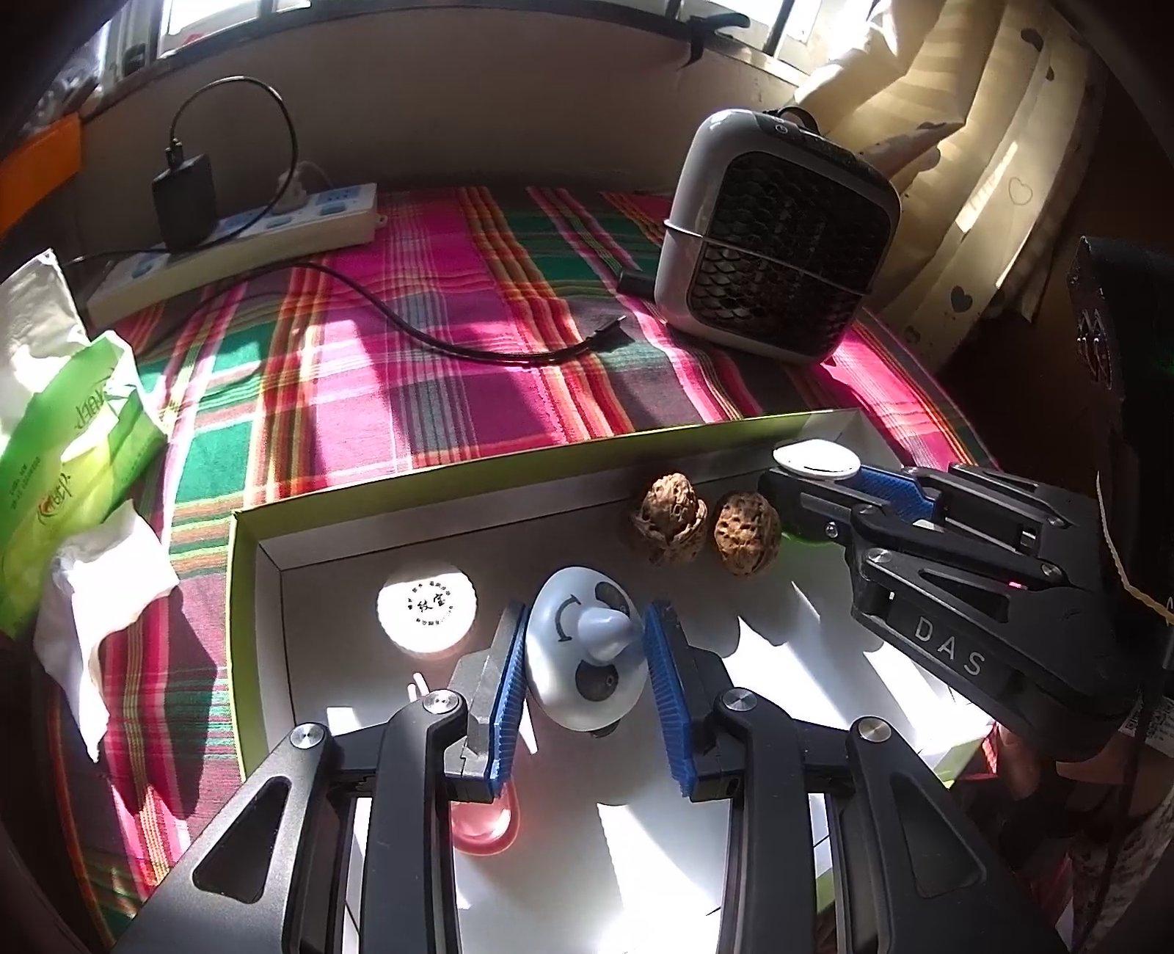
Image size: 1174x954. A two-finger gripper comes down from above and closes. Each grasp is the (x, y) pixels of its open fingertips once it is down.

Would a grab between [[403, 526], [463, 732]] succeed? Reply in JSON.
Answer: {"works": false, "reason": "blocked"}

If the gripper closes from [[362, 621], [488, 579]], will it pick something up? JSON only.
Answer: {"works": true}

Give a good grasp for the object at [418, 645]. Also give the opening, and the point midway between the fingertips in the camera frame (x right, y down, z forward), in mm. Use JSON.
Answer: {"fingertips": [[355, 646], [508, 594]], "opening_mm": 49, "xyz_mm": [-44, 35, 122]}

